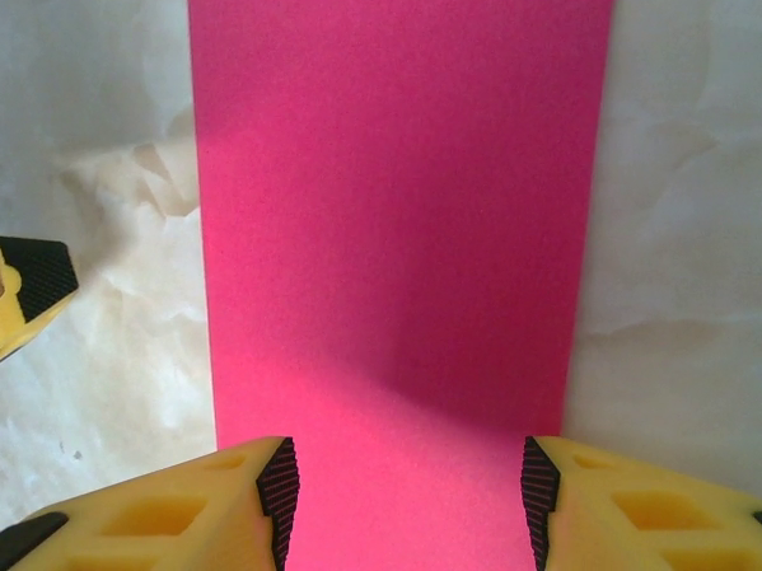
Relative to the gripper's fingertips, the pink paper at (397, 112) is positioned 2 mm left, 57 mm up and 36 mm forward.
